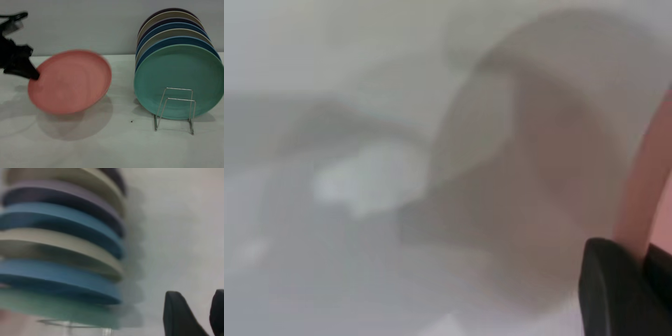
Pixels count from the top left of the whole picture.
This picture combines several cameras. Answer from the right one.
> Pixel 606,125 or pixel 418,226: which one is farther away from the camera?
Pixel 606,125 is further away.
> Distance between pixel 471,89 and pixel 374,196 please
Straight line: 7.0cm.
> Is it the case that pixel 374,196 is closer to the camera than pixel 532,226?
Yep
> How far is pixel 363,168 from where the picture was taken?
18.6cm from the camera.
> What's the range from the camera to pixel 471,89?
Somewhere near 20.9cm.
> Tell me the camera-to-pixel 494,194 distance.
I'd say 21.5cm.
